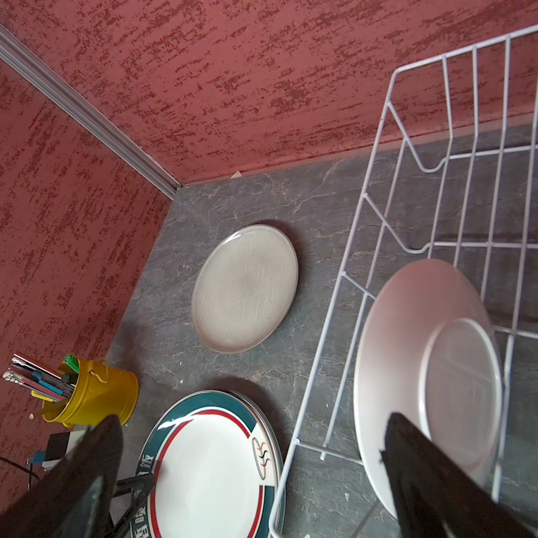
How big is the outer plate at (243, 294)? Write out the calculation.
Physical size: about 20.3 cm
Edges: (214, 350), (275, 228)
Apparent size = sqrt((275 - 214)^2 + (350 - 228)^2) = 136 px
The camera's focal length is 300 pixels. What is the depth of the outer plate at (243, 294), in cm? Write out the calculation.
Depth = focal length * physical size / apparent size = 300 * 20.3 / 136 = 44.8 cm
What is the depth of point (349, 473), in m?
0.312
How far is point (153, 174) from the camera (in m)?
0.767
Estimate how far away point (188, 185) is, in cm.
76.1
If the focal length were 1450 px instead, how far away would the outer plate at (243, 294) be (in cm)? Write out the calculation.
Depth = focal length * physical size / apparent size = 1450 * 20.3 / 136 = 216.4 cm
